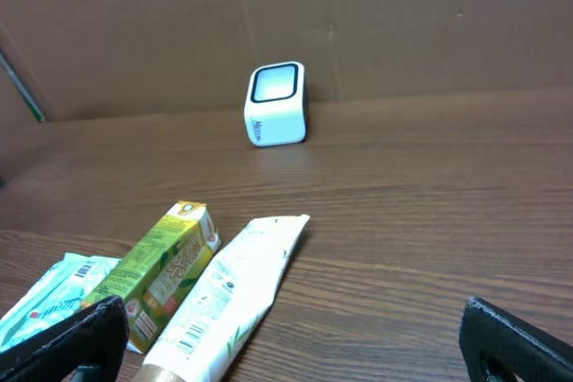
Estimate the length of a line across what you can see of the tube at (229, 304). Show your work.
Real span ~ 5.8 cm
Edge pixels: (197, 282), (256, 323)
Span in pixels = sqrt((256 - 197)**2 + (323 - 282)**2) = 72 px
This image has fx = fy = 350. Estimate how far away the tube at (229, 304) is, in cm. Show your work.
Distance from the camera = focal length * real span / span in pixels = 350 * 5.8 / 72 = 28.2 cm
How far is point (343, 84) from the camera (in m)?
0.617
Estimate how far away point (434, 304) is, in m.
0.269
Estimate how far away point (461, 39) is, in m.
0.519
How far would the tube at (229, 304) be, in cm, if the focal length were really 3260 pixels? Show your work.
Distance from the camera = focal length * real span / span in pixels = 3260 * 5.8 / 72 = 262.6 cm
